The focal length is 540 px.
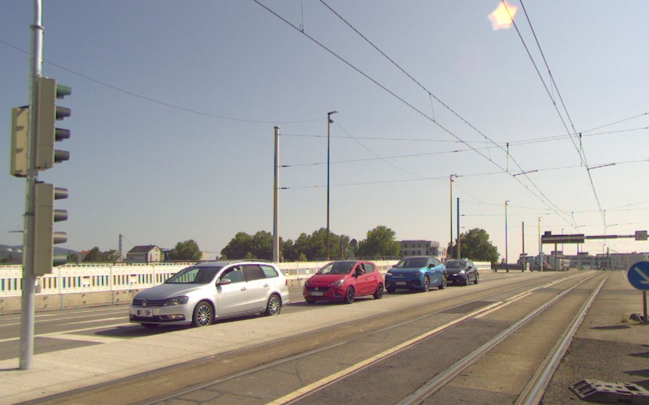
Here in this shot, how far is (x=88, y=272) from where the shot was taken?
19.5 m

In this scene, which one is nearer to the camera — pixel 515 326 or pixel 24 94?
pixel 24 94

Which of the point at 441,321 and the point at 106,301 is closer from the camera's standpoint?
the point at 441,321

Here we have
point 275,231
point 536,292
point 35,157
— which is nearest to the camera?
point 35,157

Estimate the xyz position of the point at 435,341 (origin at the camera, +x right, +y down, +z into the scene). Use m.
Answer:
(1.82, 2.21, 8.87)

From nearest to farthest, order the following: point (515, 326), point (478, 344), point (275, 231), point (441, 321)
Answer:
1. point (478, 344)
2. point (515, 326)
3. point (441, 321)
4. point (275, 231)

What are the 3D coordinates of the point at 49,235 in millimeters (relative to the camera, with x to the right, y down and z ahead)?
(-3591, 414, 6844)

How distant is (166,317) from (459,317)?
631 centimetres

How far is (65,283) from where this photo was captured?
18.6 m

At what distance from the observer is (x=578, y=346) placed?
8.33 m

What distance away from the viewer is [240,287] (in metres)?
12.7

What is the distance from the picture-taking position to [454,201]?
73665mm

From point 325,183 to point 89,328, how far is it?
3035cm

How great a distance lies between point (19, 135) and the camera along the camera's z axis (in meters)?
6.98

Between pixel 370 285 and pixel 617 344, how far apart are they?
1194 cm

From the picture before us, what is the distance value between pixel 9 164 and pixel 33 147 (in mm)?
374

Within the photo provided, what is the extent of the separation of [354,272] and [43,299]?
10655 mm

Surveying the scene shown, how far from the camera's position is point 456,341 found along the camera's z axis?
8.90 meters

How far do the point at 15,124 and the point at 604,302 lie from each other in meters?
15.1

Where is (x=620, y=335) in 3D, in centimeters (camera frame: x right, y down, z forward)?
(515, 225, 954)

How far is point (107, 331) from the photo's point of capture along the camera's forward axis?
11110 mm

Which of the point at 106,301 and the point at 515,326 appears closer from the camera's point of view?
the point at 515,326

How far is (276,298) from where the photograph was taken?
1414 centimetres
